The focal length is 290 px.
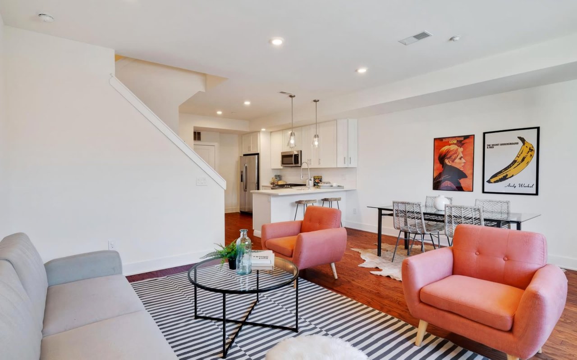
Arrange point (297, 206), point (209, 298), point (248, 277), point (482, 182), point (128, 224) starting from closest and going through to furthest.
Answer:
1. point (248, 277)
2. point (209, 298)
3. point (128, 224)
4. point (482, 182)
5. point (297, 206)

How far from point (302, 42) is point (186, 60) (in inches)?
61.7

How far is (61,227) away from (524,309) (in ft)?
13.4

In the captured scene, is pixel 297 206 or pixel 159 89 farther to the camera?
pixel 297 206

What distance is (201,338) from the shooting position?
7.22 ft

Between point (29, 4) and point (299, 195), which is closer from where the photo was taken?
point (29, 4)

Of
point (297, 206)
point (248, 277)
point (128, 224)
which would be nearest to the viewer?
point (248, 277)

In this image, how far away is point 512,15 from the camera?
2.70m

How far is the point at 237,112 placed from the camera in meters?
7.02

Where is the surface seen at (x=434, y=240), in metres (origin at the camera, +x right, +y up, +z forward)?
(2.55, -1.06, 5.10)

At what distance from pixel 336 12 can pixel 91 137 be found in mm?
2943

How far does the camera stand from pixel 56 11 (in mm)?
2627

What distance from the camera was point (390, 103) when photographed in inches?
193

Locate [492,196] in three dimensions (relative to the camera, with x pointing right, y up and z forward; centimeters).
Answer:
(310, -26, 443)

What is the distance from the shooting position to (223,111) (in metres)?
6.89

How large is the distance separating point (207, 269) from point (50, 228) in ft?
6.55

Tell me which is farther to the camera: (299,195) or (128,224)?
(299,195)

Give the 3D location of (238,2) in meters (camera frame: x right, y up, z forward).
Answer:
(-0.43, 1.51, 2.48)

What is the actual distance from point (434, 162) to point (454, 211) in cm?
171

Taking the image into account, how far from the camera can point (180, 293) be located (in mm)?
2992

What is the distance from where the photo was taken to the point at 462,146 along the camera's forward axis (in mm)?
4723

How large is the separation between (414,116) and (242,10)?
386 cm

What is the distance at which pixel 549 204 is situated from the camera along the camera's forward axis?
12.9 feet
